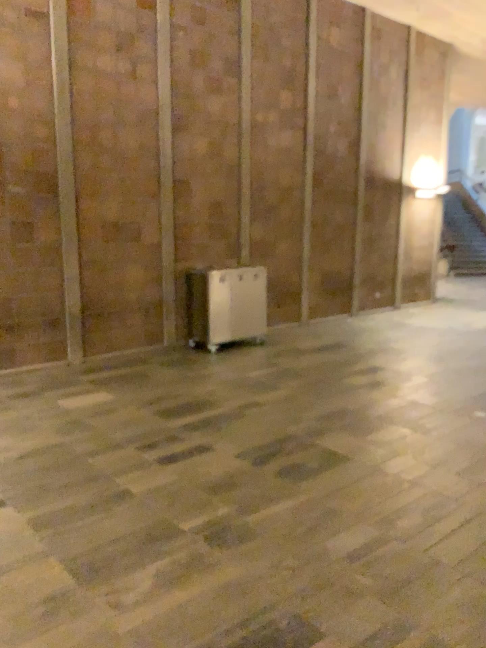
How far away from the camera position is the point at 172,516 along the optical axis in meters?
2.92

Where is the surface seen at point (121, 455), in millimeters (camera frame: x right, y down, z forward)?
(-825, 899, 3670)

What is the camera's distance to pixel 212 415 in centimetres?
447

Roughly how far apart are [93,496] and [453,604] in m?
1.94

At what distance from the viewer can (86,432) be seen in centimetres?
404

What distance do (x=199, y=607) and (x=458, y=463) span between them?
2114mm

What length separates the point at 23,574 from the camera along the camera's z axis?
7.97 feet

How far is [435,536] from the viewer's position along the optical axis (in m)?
2.76

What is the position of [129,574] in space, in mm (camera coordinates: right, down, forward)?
(-514, 1130, 2439)

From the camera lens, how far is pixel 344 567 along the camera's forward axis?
2510mm

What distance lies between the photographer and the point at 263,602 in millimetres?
2262

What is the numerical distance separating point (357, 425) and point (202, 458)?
1.30 meters

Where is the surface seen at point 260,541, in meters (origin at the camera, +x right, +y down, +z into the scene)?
(0.08, 1.08, 2.69)

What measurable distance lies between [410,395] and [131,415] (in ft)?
8.07

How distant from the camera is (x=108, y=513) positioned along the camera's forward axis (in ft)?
9.64

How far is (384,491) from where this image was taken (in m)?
3.22
